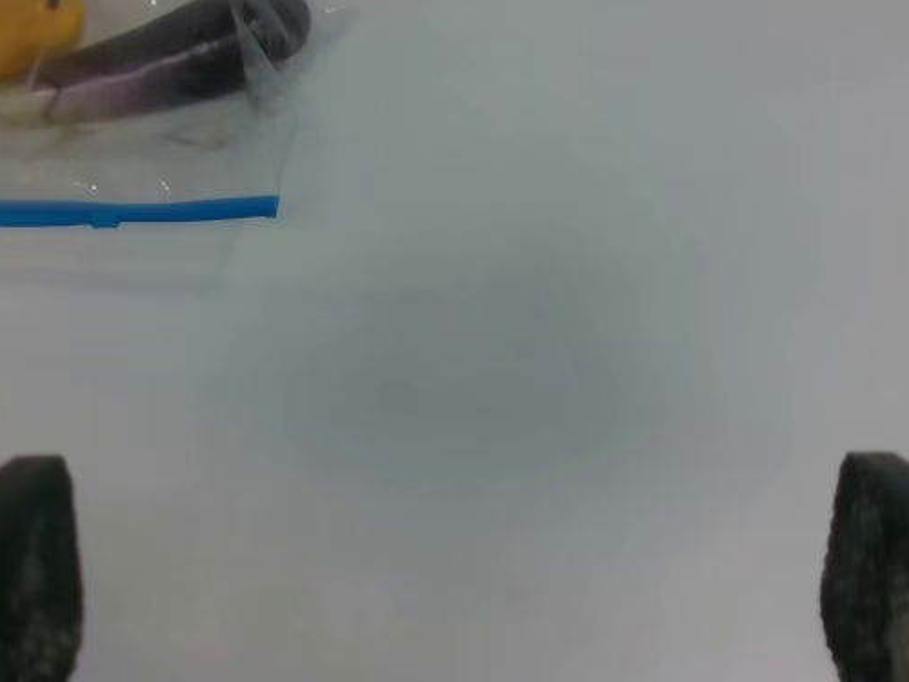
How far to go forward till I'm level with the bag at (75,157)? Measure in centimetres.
40.4 cm
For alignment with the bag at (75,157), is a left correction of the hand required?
yes
